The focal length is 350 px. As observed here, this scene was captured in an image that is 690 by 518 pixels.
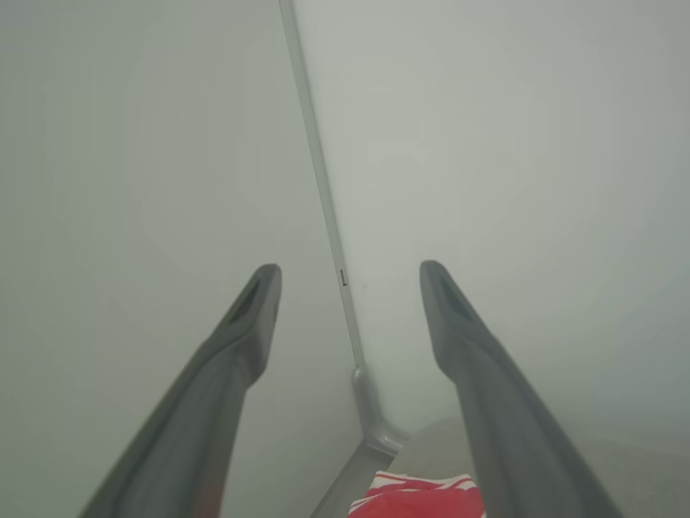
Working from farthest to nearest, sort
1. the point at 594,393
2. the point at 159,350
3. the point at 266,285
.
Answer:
the point at 594,393, the point at 159,350, the point at 266,285

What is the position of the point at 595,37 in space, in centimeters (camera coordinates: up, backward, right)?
(26.6, -38.4, 30.0)

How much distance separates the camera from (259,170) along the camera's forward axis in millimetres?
547

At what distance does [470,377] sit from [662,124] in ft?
1.642

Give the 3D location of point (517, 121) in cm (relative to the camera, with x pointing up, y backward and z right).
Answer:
(19.1, -46.4, 23.8)

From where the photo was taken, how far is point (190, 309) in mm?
462

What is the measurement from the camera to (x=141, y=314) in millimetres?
417

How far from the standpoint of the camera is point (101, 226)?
0.385m

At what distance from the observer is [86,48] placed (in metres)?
0.365

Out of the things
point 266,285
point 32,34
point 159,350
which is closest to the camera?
point 266,285

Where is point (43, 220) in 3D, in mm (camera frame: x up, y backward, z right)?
(37, -345, -292)

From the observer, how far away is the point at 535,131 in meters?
0.457

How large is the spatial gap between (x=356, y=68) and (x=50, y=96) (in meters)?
0.413

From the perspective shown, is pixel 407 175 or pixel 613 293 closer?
pixel 613 293

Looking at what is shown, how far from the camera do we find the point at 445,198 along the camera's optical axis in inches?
22.16

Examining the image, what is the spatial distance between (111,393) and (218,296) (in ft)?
0.525

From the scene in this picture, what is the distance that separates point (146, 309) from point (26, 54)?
279mm

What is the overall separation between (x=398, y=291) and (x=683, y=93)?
503 millimetres

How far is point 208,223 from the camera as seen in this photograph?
48.1 centimetres

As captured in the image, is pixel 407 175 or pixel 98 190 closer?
pixel 98 190

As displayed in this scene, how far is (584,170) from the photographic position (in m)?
0.439

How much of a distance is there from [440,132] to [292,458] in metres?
0.596
